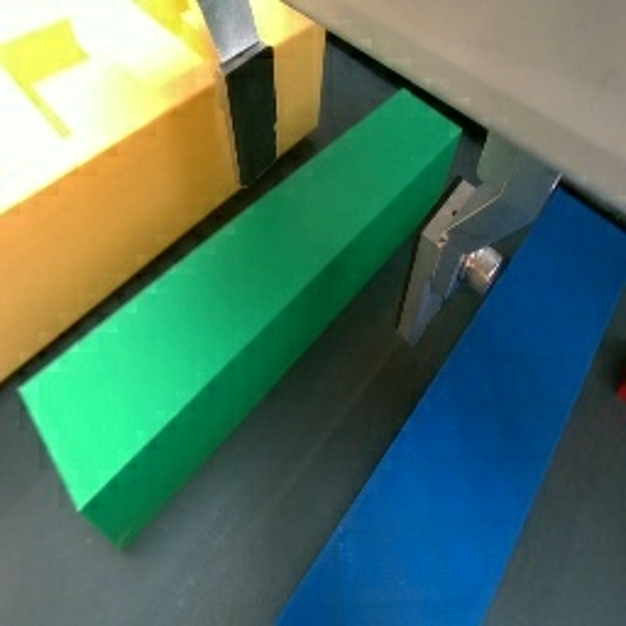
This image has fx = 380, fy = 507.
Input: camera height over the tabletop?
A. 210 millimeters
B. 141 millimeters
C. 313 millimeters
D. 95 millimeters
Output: B. 141 millimeters
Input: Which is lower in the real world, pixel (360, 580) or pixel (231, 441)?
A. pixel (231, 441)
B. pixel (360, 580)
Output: A. pixel (231, 441)
